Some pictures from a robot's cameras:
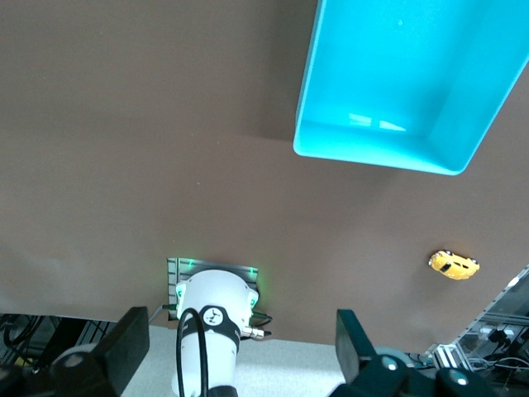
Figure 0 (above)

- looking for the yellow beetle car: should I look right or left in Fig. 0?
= right
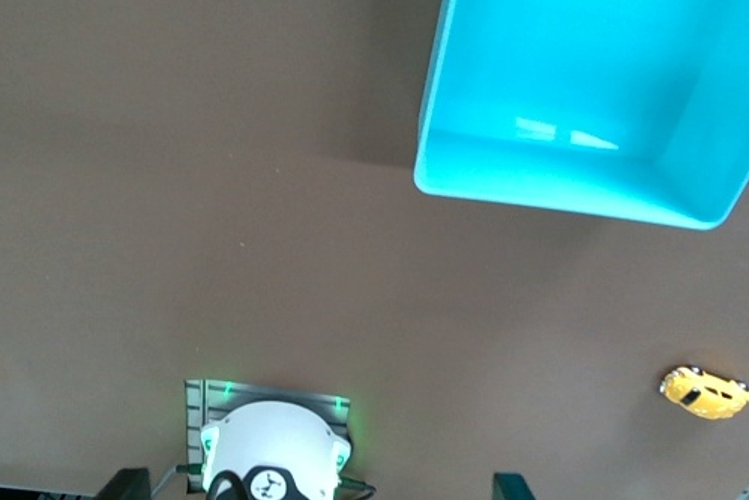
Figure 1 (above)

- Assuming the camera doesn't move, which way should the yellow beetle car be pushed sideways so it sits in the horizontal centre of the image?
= left
